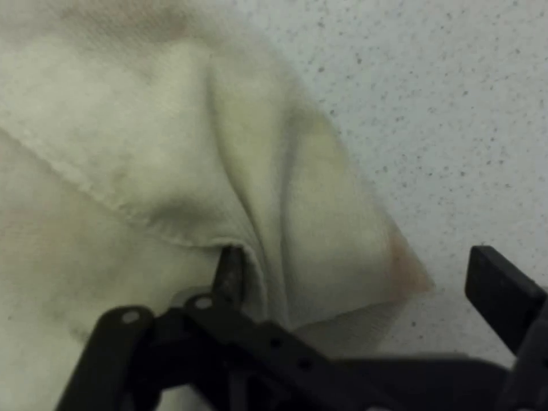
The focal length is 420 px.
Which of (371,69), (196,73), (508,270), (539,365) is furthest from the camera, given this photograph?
(371,69)

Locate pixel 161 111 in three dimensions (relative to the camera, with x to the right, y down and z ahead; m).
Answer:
(-0.043, -0.036, 0.160)

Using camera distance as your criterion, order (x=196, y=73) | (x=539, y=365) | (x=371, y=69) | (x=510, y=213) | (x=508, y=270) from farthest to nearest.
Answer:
1. (x=510, y=213)
2. (x=371, y=69)
3. (x=196, y=73)
4. (x=508, y=270)
5. (x=539, y=365)

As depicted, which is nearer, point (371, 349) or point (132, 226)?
point (132, 226)

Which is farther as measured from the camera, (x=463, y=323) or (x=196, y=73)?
(x=463, y=323)

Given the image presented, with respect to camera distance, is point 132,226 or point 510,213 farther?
point 510,213

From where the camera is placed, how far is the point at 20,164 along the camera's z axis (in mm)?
161

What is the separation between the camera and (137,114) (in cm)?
16.0

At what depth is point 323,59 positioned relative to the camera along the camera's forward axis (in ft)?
0.580

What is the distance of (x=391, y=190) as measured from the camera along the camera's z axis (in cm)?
20.0

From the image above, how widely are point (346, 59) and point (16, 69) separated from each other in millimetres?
128

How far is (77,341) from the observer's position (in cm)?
18.0

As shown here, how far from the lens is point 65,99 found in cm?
15.8

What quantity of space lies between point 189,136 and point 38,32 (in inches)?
2.57

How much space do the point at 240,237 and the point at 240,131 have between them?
4.3 centimetres

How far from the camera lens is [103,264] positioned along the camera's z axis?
17.6 centimetres

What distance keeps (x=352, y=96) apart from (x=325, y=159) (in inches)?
1.18

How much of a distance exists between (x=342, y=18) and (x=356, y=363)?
13.9 cm

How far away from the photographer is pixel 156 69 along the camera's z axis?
16.1cm

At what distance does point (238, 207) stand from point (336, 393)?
4.09 inches

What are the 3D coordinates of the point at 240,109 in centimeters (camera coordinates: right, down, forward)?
(-1.3, -3.8, 16.7)

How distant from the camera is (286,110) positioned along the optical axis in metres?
0.171

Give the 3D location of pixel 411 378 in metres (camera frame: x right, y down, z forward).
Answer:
(0.029, 0.037, 0.089)
